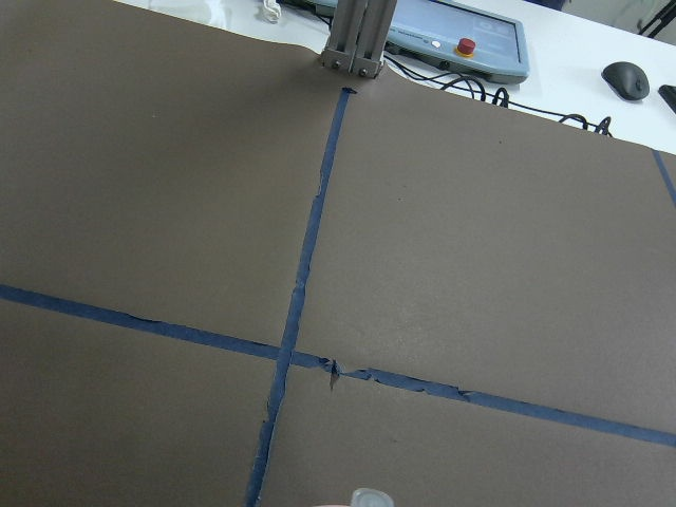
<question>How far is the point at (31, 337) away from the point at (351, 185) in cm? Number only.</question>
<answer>28.2</answer>
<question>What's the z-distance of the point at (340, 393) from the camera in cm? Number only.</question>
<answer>32.9</answer>
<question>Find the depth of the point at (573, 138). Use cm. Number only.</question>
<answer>60.2</answer>
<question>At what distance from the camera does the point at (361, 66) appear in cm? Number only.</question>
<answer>56.3</answer>
